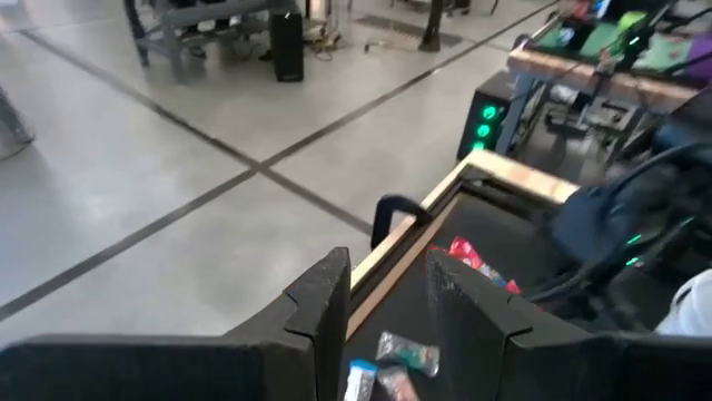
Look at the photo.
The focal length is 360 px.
**need distance the point at (71, 252) to the point at (333, 98)
I need it in feet. Return JSON.**
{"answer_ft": 7.0}

**Less than 10 ft from the camera: is that where the point at (523, 57) is? Return JSON.**
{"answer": true}

**how far away is the point at (71, 252) from the camera in this shot
I need it in feet. Return JSON.**
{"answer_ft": 5.4}

**Is the point at (333, 98) in excess of 20 ft from the lens? Return JSON.**
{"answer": false}

**Of the point at (124, 107) and the point at (364, 378), which one is farther from the camera? Return JSON.**
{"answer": "point at (124, 107)"}

**The point at (307, 384): less than 0.12 ft from camera? Return JSON.**
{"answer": false}

